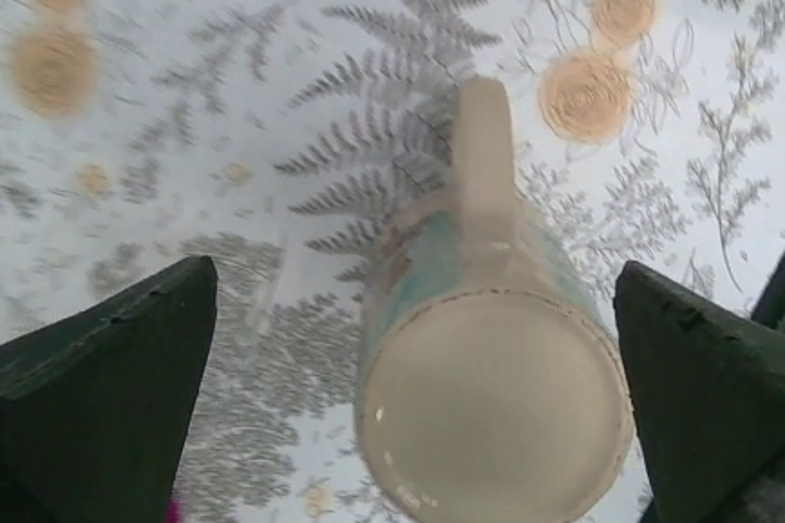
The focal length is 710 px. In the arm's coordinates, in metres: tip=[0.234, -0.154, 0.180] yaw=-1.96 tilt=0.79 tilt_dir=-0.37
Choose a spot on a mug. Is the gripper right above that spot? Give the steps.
Mug: at (496, 426)
Where the gripper would land: (421, 213)
Gap right in the picture ≈ 0.021 m
Gap up in the picture ≈ -0.046 m
Picture right, in the arm's axes = (cos(yaw), sin(yaw)) = (cos(-1.96), sin(-1.96)) = (-0.379, -0.925)
Picture up, in the arm's axes = (-sin(yaw), cos(yaw)) = (0.925, -0.379)
Move = gap right * picture right + gap up * picture up = 0.021 * (-0.379, -0.925) + (-0.046) * (0.925, -0.379) = (-0.051, -0.002) m
New position = tip + move = (0.234, -0.154) + (-0.051, -0.002) = (0.183, -0.156) m
Distance to move = sqrt((-0.051)^2 + (-0.002)^2) = 0.051 m
Lined up (within 0.02 m)? 0.051 >= 0.02, so no
